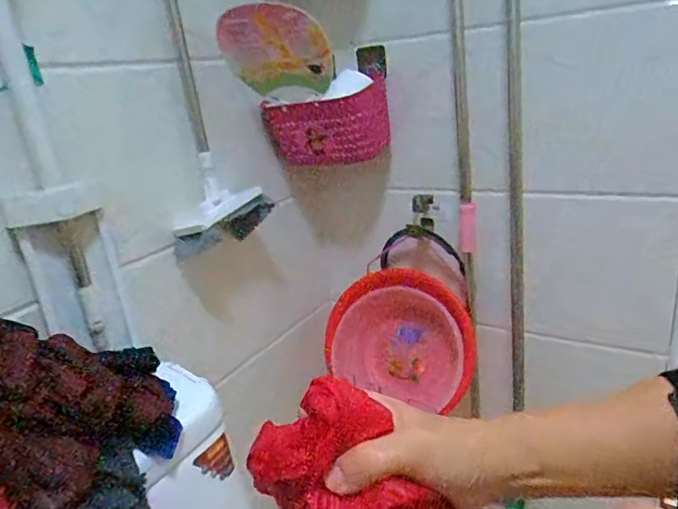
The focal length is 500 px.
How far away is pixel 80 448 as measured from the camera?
0.548m

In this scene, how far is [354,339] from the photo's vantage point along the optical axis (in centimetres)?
115.9

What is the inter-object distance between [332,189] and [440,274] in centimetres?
31.7

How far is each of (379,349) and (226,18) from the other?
2.466ft

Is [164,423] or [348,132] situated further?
[348,132]

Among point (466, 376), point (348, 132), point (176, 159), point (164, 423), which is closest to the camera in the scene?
point (164, 423)

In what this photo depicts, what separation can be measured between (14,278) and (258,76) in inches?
21.82

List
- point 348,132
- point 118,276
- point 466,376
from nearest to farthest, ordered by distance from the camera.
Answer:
point 118,276 → point 348,132 → point 466,376

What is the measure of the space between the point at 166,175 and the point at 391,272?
1.697 feet

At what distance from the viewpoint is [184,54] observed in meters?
0.891

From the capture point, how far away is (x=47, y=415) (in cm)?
54.0

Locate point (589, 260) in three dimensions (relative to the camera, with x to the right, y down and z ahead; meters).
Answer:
(0.480, 0.011, 0.964)

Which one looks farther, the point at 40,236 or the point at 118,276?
the point at 118,276

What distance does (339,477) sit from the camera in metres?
0.326

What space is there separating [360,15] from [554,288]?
743mm

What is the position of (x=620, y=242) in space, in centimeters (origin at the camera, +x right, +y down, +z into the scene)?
(51.9, -2.1, 92.5)

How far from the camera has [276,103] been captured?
1000mm

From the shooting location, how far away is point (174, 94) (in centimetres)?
86.0

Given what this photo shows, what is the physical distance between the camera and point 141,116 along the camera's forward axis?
0.833m

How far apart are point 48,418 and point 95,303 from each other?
215mm

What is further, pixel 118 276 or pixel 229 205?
pixel 229 205

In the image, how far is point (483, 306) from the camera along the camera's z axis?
109.3 cm

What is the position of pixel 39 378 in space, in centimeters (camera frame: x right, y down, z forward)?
(-32.4, 13.4, 54.3)
